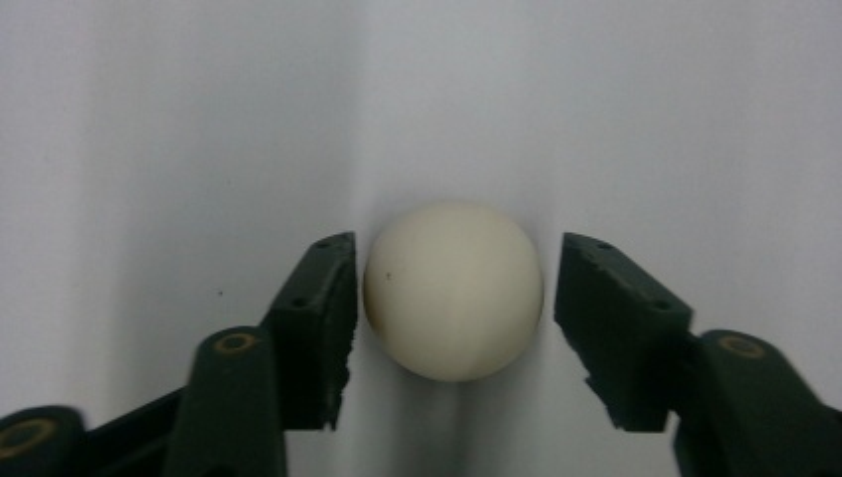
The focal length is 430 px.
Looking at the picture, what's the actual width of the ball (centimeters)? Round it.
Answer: 3 centimeters
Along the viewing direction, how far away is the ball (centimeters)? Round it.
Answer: 7 centimeters
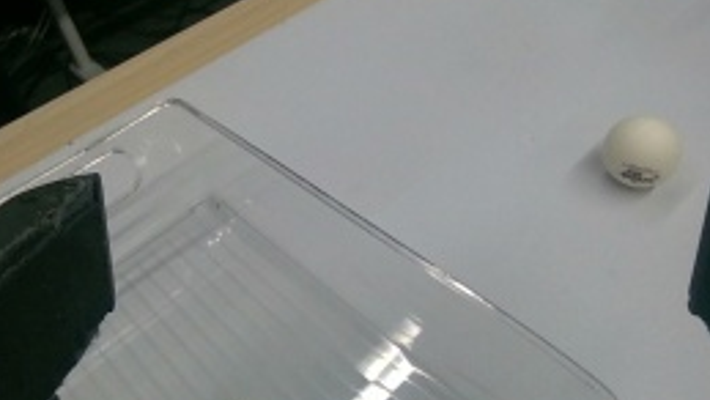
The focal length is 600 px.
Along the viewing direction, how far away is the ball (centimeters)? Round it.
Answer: 31 centimeters
